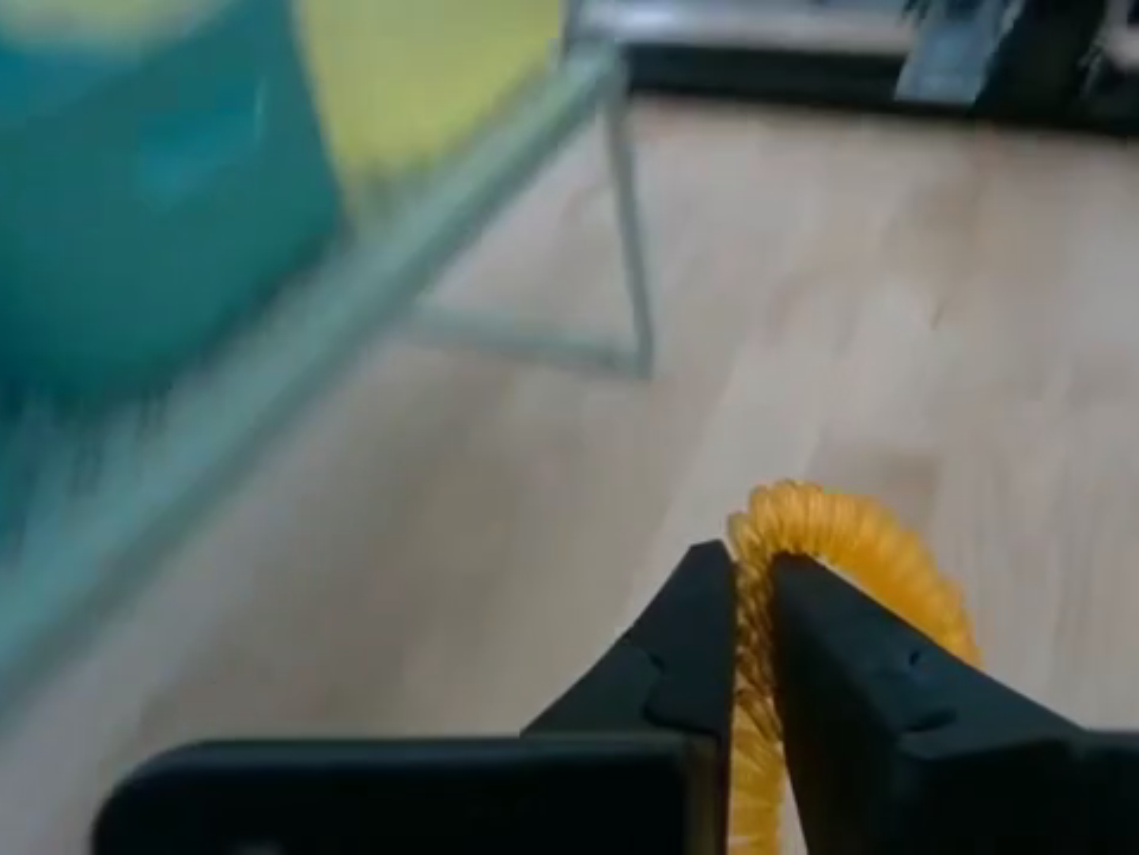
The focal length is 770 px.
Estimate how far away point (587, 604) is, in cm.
27.3
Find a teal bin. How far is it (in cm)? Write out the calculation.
Location: (126, 191)
Edge pixels: (125, 48), (125, 393)
Size in pixels = 393 - 48 = 345 px
Real size ~ 6.4 cm
Distance = focal length * real size / size in pixels = 770 * 6.4 / 345 = 14.3 cm
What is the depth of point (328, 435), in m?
0.343
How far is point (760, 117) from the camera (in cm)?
51.6
